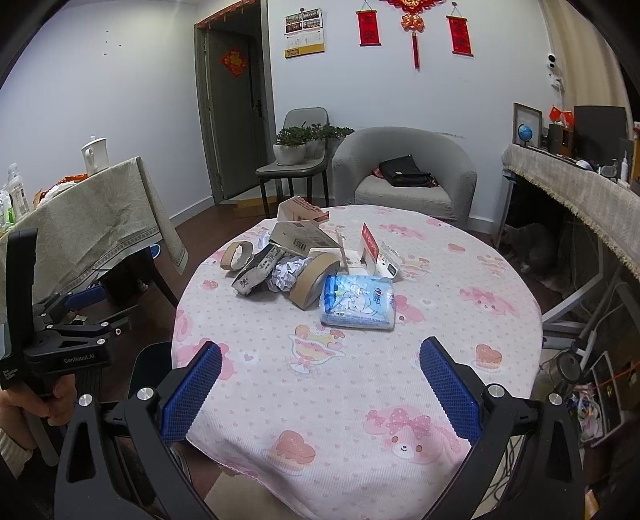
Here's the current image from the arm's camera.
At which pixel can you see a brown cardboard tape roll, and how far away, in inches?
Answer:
(310, 282), 10.1 inches
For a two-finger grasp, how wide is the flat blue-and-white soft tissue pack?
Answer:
~3.0 inches
